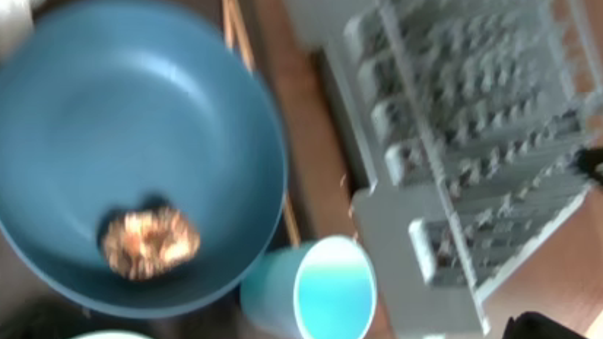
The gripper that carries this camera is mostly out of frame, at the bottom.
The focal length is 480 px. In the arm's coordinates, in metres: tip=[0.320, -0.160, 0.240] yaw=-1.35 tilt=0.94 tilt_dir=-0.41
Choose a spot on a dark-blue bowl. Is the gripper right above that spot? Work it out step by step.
Dark-blue bowl: pixel (127, 119)
Spot straight below the gripper: (23, 303)
Gap right in the image ≈ 0.051 m
Gap up in the image ≈ 0.128 m
Image right, in the arm's axes = (cos(yaw), sin(yaw)) = (cos(-1.35), sin(-1.35)) = (0.219, -0.976)
Image up, in the arm's axes = (-sin(yaw), cos(yaw)) = (0.976, 0.219)
Move = gap right × image right + gap up × image up = 0.051 × (0.219, -0.976) + 0.128 × (0.976, 0.219) = (0.136, -0.022) m
Target = tip + move = (0.320, -0.160) + (0.136, -0.022) = (0.456, -0.182) m
Length of the move = √(0.136² + (-0.022)²) = 0.138 m
Lined up (within 0.02 m)? 0.138 ≥ 0.02, so no
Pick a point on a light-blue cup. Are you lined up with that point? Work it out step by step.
Light-blue cup: pixel (286, 309)
Spot straight below the gripper: (23, 303)
Gap right in the image ≈ 0.144 m
Gap up in the image ≈ -0.003 m
Image right, in the arm's axes = (cos(yaw), sin(yaw)) = (cos(-1.35), sin(-1.35)) = (0.219, -0.976)
Image up, in the arm's axes = (-sin(yaw), cos(yaw)) = (0.976, 0.219)
Move = gap right × image right + gap up × image up = 0.144 × (0.219, -0.976) + (-0.003) × (0.976, 0.219) = (0.029, -0.141) m
Target = tip + move = (0.320, -0.160) + (0.029, -0.141) = (0.349, -0.301) m
Length of the move = √(0.029² + (-0.141)²) = 0.144 m
Lined up (within 0.02 m)? 0.144 ≥ 0.02, so no
